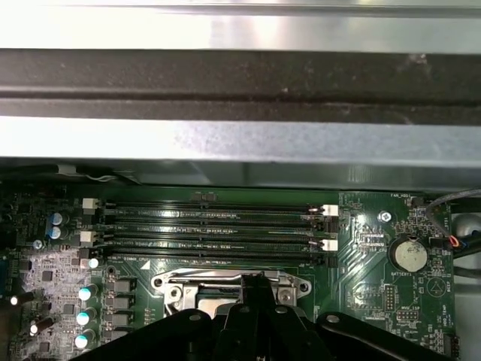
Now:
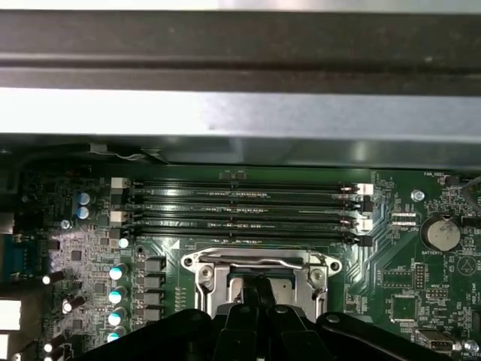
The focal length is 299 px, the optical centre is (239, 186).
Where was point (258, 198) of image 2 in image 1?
[228, 219]
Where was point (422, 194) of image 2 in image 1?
[388, 215]
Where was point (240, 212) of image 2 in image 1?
[209, 233]
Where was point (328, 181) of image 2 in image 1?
[297, 202]
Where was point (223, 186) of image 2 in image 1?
[193, 207]
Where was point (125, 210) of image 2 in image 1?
[96, 230]
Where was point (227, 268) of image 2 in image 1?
[196, 288]
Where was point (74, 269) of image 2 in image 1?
[44, 290]
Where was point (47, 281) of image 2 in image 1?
[15, 302]
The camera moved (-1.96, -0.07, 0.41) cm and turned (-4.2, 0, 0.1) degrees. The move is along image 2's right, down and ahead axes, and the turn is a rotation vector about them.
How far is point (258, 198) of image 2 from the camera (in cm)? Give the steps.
Match in image 1: (228, 219)
Lens distortion: small
Without the rotation = (228, 219) rotated by (4.2, 0, -0.1) degrees = (228, 197)
Disparity in x = 228 - 258 = -30 px
Pixels from centre = 228 - 239 = -11 px
Depth = (focal length * move right - pixels from centre * move ahead) / disparity = (299 * (-1.96) - (-11) * 0.41) / (-30) = (-586.04 - (-4.51)) / (-30) = -581.53 / (-30) = 19.4 cm
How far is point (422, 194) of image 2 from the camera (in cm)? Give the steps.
Match in image 1: (388, 215)
Lens distortion: small
Without the rotation = (388, 215) rotated by (4.2, 0, -0.1) degrees = (387, 193)
Disparity in x = 387 - 422 = -35 px
Pixels from centre = 387 - 239 = 148 px
Depth = (focal length * move right - pixels from centre * move ahead) / disparity = (299 * (-1.96) - 148 * 0.41) / (-35) = (-586.04 - 60.68) / (-35) = -646.72 / (-35) = 18.5 cm
